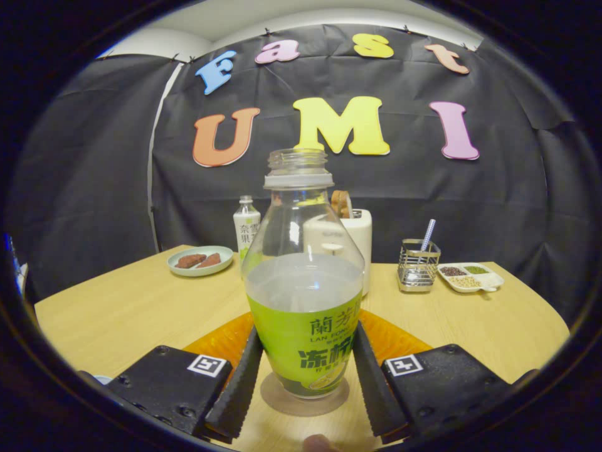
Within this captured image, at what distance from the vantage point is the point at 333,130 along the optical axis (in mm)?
606

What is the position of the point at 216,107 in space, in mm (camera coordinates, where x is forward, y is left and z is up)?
(689, 382, 604)

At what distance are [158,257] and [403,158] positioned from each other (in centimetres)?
95.7

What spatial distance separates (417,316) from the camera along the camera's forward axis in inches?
11.04

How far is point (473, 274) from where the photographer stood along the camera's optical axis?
1.111 feet

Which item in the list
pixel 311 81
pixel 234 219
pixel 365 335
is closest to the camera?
pixel 365 335

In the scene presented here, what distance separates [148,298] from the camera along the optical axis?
0.322 metres

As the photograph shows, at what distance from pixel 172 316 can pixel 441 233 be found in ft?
2.500

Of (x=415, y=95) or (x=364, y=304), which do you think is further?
(x=415, y=95)

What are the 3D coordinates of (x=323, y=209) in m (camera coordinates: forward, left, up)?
(0.097, -0.011, 0.009)

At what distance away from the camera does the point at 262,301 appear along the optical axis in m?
0.089

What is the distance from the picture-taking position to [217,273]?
0.510 meters

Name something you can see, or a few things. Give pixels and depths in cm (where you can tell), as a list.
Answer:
- round brownish coaster [304,407]
- green label [293,341]: 8.8 cm
- white container [359,242]
- light wooden table [122,313]
- striped straw [427,235]: 40.8 cm

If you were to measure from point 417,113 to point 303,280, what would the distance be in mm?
755

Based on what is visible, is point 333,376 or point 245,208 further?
point 245,208

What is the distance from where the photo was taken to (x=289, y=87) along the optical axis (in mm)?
612

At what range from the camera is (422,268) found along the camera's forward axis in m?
0.369

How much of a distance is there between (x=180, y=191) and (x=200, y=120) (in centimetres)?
38.3
